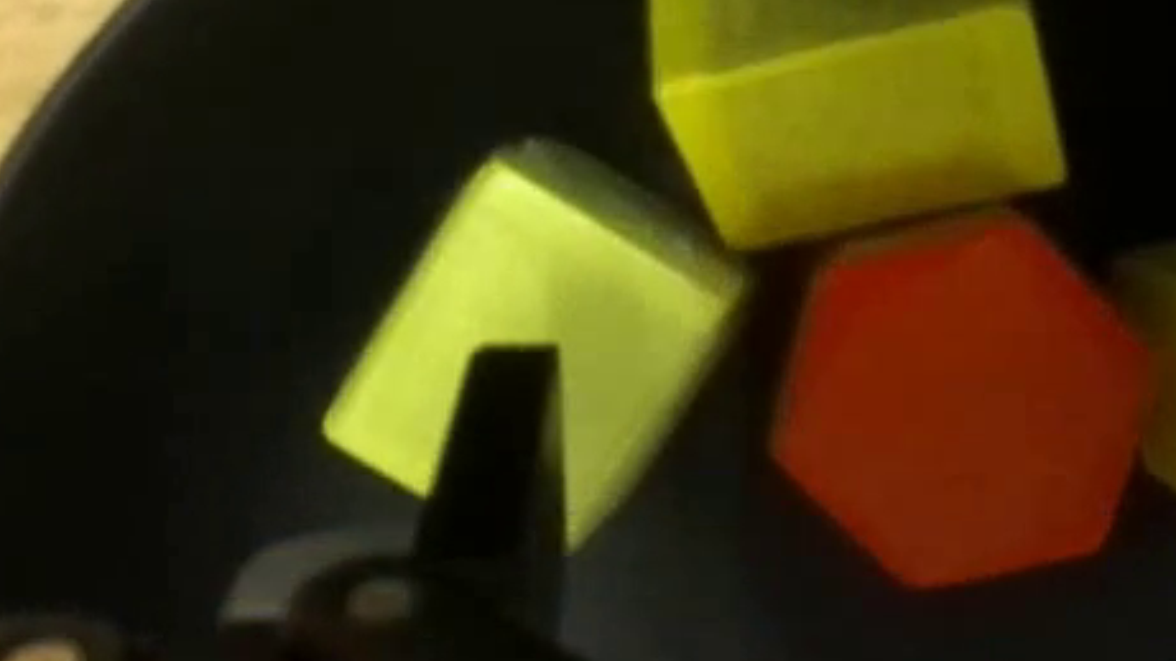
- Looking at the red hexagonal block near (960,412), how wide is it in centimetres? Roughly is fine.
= 4
